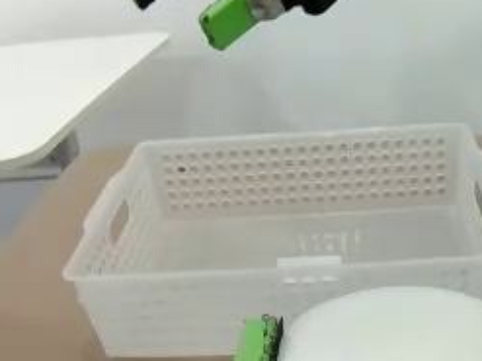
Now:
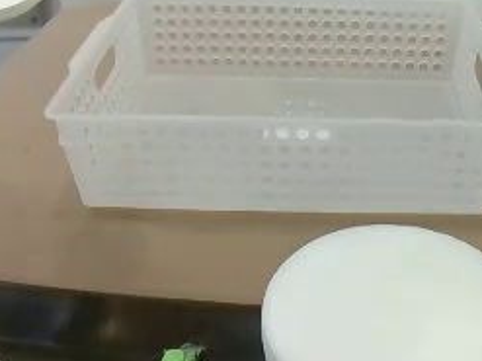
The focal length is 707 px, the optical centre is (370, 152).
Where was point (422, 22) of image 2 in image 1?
[422, 151]
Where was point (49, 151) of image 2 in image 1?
[73, 301]
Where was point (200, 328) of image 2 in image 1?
out of view
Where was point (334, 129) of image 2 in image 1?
[340, 273]
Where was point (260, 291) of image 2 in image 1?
out of view
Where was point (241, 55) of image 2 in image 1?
[250, 197]
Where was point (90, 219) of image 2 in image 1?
out of view
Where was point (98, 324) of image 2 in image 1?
out of view
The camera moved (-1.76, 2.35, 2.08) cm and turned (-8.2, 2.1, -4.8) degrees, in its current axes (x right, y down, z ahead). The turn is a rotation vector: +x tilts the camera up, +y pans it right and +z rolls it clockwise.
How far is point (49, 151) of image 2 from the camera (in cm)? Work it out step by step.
Same point in image 1: (73, 301)
Lens distortion: too large to triangulate
Depth ≈ 48.8 cm
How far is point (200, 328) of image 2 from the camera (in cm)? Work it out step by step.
Same point in image 1: out of view, so can't triangulate
Depth ≈ 32.9 cm
